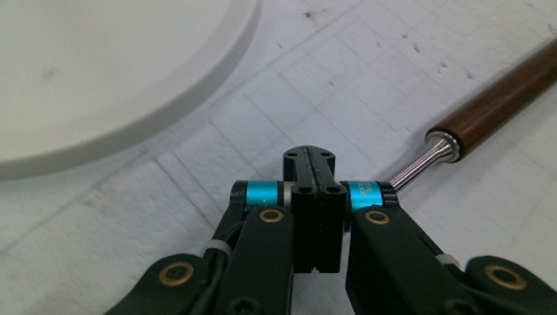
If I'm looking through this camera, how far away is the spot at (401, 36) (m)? About 0.152m from the camera.
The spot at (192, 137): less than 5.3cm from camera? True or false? False.
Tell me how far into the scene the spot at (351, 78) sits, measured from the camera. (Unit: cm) I'd estimate 13.8cm.
